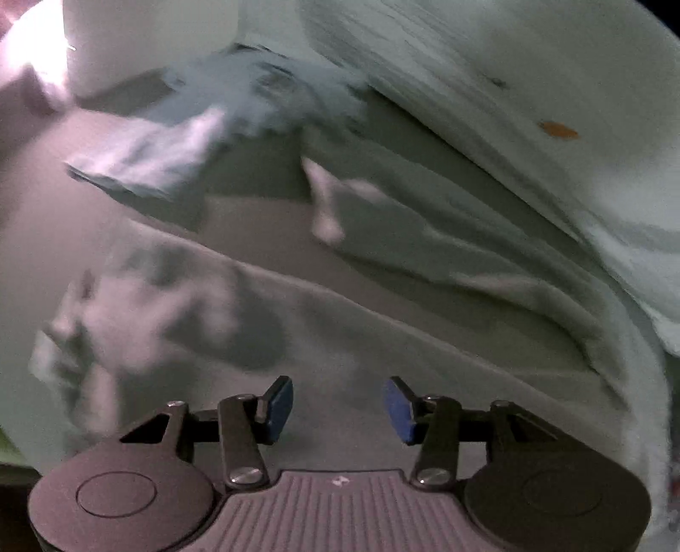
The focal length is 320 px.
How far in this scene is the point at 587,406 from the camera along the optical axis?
307 millimetres

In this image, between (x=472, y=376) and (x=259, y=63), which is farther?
(x=259, y=63)

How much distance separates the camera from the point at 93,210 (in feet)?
0.766

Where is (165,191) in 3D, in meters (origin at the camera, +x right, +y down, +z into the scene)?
(-0.165, -0.106, 0.256)

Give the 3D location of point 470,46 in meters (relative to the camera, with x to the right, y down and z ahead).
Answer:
(0.193, -0.381, 0.325)

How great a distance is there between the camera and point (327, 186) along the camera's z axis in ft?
1.034

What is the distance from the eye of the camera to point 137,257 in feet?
0.745

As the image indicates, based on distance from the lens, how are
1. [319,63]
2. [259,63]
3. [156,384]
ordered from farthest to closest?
[319,63] > [259,63] > [156,384]

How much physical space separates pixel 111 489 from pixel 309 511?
0.043 m

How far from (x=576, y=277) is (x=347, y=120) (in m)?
0.431

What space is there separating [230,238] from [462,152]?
0.406 meters

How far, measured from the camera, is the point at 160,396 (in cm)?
18.6

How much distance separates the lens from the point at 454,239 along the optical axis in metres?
0.348

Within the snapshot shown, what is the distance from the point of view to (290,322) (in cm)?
24.4

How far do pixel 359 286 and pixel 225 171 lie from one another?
0.183 metres

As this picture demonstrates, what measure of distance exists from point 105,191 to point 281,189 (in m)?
0.190

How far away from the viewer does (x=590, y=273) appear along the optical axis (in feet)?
1.448

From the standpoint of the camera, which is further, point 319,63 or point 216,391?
point 319,63

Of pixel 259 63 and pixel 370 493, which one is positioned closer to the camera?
pixel 370 493

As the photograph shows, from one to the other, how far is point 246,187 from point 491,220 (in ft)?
1.045

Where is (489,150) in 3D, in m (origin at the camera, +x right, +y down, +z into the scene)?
(0.239, -0.246, 0.428)

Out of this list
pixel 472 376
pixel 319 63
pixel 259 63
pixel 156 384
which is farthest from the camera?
pixel 319 63

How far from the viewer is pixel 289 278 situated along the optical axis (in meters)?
0.261
